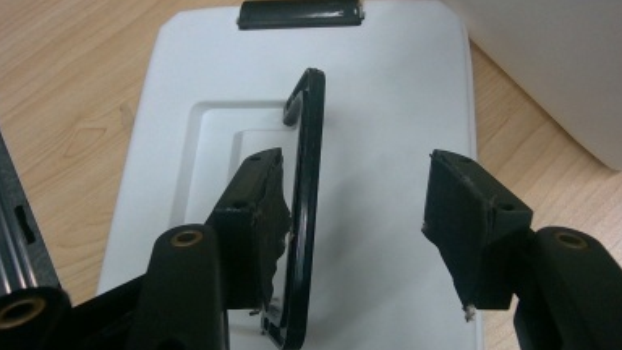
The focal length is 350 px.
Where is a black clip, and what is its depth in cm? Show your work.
Pixel: (300, 12)
Edge pixels: (238, 14), (361, 10)
Apparent size = √((361 − 238)² + (14 − 10)²) = 123 px
Actual size ≈ 6.8 cm
Depth = focal length × actual size / apparent size = 350 × 6.8 / 123 = 19.3 cm
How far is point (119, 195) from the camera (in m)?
0.18
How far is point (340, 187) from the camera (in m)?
0.17
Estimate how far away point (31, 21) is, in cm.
26.1
